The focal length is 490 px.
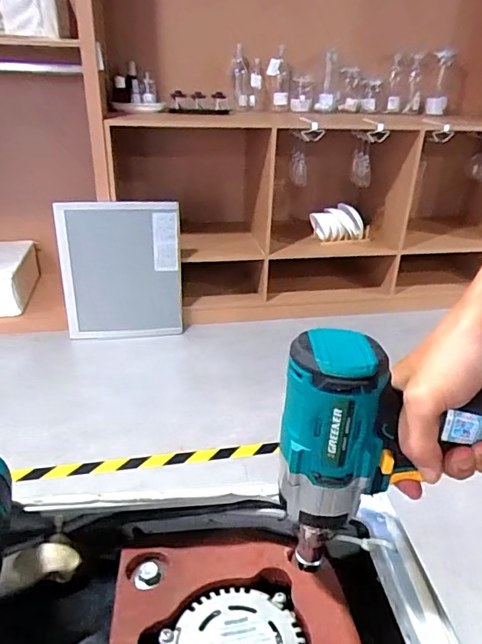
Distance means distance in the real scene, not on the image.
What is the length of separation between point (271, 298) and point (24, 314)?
3.378 feet

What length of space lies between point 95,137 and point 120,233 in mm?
338

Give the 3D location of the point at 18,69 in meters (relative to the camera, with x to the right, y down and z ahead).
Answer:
(-0.647, -0.734, 1.422)

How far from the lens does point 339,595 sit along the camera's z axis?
32.5cm

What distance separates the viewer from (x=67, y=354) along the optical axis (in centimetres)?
170.1

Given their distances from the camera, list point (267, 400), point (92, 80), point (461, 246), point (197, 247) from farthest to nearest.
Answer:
point (461, 246), point (197, 247), point (267, 400), point (92, 80)

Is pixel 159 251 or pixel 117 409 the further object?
pixel 159 251

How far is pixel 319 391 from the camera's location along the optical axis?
27.0 centimetres

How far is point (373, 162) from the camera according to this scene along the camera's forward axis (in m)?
2.14

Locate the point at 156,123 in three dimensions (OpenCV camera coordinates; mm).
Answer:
(-283, -662, 1631)

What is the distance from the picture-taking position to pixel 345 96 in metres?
2.49

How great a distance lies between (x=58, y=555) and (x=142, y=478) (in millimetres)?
1013

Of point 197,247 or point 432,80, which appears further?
point 432,80

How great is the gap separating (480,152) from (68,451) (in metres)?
2.20

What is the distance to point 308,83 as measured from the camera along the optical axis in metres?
2.32

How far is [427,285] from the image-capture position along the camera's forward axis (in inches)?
99.79

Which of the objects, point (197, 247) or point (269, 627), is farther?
point (197, 247)

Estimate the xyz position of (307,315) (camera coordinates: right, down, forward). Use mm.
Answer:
(309, -32, 2275)

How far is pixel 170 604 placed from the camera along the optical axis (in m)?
0.31

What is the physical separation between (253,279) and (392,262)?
71.5cm

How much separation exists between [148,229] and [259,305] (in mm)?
672

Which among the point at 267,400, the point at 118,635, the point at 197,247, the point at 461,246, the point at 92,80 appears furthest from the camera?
the point at 461,246

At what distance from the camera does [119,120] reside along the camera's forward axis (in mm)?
1571
